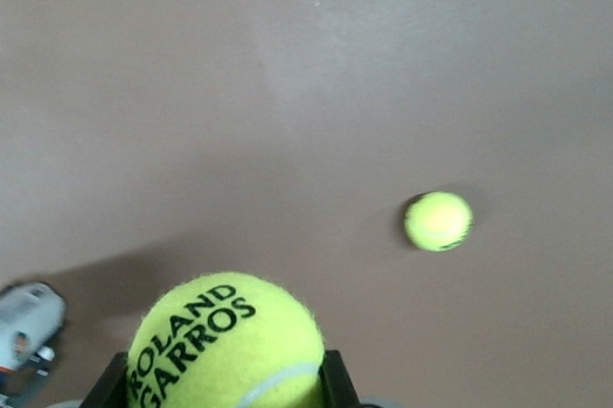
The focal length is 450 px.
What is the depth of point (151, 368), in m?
0.12
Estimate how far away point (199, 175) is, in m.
0.54
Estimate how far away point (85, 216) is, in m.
0.56
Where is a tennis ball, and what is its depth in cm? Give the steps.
Position in the image: (227, 351)
Opposite edges: (129, 377), (318, 377)
Size in the image = 318 - 129 = 189 px
Real size ~ 5.5 cm
Distance = focal length * real size / size in the image = 450 * 5.5 / 189 = 13.1 cm
